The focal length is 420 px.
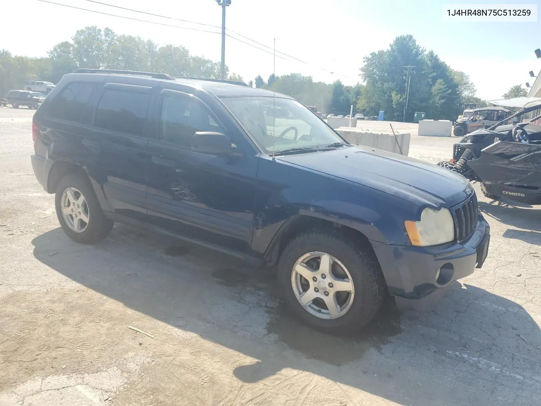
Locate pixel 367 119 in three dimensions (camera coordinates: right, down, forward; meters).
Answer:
(15.44, -13.23, 66.88)

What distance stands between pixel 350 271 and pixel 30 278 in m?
3.05

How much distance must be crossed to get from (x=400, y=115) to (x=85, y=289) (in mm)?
71188

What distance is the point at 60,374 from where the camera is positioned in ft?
8.98

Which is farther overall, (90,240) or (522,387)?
(90,240)

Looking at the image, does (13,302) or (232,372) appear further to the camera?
(13,302)

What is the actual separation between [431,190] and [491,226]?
3856mm

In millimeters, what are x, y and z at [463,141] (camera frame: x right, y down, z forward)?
(3754, -1207, 8227)

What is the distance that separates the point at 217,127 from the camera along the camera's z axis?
373 centimetres

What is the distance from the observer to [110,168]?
14.3ft

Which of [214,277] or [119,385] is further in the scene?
[214,277]

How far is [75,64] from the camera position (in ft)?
250

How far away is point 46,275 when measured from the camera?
4117 millimetres

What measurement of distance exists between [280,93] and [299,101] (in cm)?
33

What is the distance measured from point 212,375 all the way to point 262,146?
1.85m

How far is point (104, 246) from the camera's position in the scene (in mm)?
4930

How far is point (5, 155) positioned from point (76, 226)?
724cm

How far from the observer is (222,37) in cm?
2214

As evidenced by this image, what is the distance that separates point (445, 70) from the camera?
243 ft

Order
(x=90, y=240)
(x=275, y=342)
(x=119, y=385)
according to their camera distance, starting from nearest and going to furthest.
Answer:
(x=119, y=385), (x=275, y=342), (x=90, y=240)

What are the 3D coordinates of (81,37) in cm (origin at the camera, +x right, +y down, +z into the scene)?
(-3447, -3023, 7688)

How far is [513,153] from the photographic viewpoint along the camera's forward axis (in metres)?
6.59

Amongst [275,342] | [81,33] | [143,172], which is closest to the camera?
[275,342]
